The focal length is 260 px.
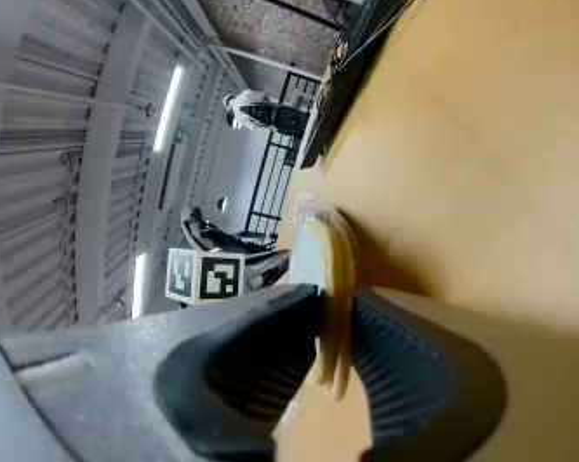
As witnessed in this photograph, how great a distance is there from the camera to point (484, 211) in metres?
0.090

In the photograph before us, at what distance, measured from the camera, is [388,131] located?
190 mm

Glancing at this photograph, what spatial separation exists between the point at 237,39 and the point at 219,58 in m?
0.665

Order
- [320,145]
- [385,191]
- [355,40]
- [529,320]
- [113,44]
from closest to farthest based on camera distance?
[529,320]
[385,191]
[355,40]
[320,145]
[113,44]

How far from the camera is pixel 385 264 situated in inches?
6.57

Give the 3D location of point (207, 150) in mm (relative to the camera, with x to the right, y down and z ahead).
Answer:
(-1581, -1464, 4824)

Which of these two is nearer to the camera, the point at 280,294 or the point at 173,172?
the point at 280,294

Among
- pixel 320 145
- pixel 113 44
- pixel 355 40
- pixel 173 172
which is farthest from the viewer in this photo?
pixel 173 172

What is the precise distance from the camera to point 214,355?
0.236 ft

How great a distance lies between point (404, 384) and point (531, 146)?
0.094 m

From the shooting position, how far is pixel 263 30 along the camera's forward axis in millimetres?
3063

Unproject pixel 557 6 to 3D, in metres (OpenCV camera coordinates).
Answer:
(0.101, -0.079, 0.043)

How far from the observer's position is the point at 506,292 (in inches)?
2.99

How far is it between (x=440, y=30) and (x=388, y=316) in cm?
18.0

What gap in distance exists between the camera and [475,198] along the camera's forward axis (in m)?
0.095

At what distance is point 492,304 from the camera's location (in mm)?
81

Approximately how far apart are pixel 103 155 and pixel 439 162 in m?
3.567

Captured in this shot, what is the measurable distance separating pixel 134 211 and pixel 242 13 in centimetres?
379.1

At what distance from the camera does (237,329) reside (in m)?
0.082

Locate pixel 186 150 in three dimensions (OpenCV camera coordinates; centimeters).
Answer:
(-197.9, -144.3, 478.4)

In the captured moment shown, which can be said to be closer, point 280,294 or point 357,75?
point 280,294

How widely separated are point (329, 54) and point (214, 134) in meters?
2.596

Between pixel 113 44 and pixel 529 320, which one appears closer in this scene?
pixel 529 320
